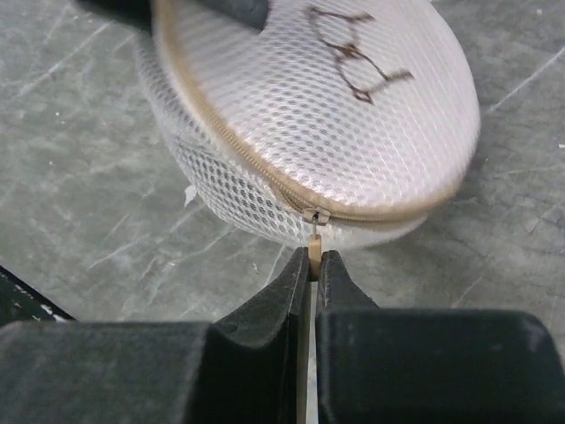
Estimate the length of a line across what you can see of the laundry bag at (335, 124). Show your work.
True span ≈ 13.7 cm
Opposite edges: (158, 124), (479, 124)
Span in pixels = 479 - 158 = 321 px
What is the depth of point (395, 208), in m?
0.143
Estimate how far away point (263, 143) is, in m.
0.134
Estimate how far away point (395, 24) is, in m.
0.181
